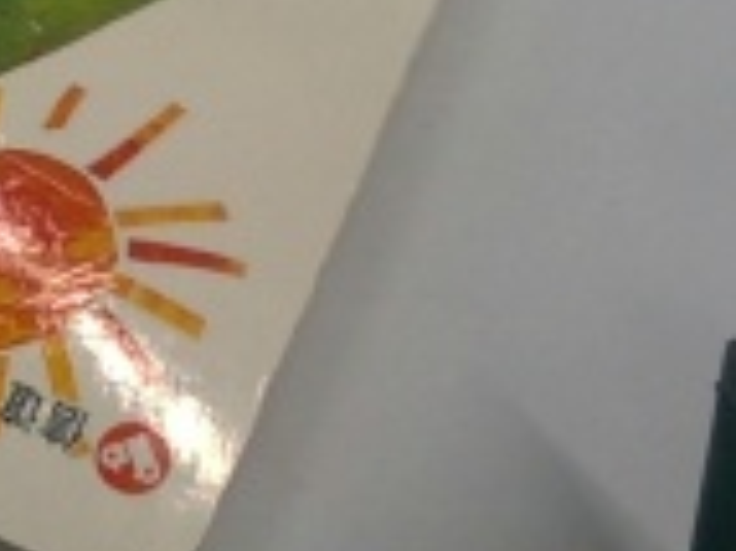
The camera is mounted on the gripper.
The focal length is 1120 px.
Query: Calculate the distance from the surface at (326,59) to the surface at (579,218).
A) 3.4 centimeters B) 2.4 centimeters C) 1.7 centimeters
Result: A
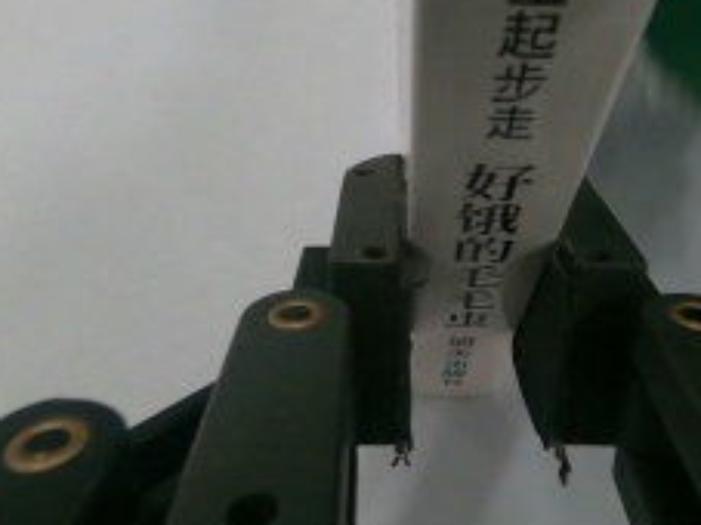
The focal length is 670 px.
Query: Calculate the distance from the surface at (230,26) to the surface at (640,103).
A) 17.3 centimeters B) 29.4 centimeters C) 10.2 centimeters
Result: C
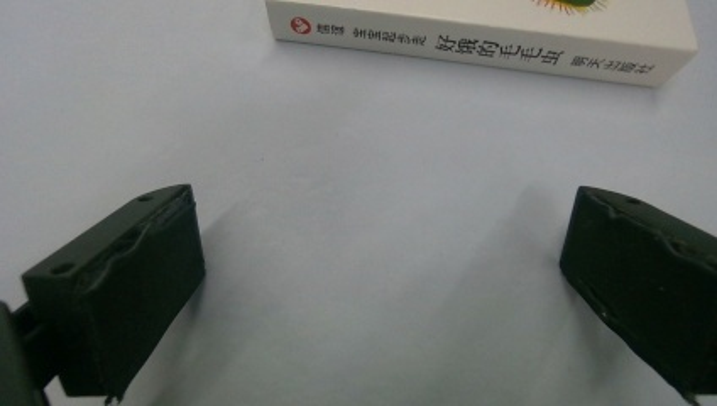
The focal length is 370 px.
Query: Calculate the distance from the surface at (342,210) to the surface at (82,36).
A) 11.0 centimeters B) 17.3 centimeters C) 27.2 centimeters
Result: A
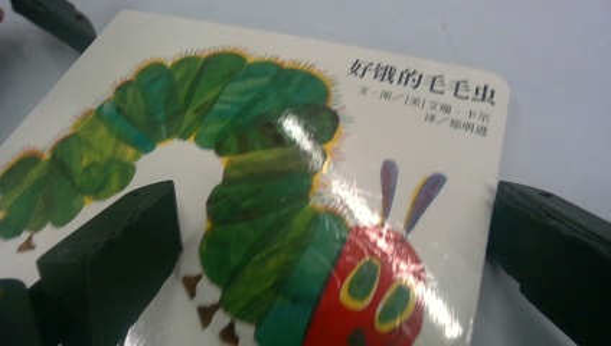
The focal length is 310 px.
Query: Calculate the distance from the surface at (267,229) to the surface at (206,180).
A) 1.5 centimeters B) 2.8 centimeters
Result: B
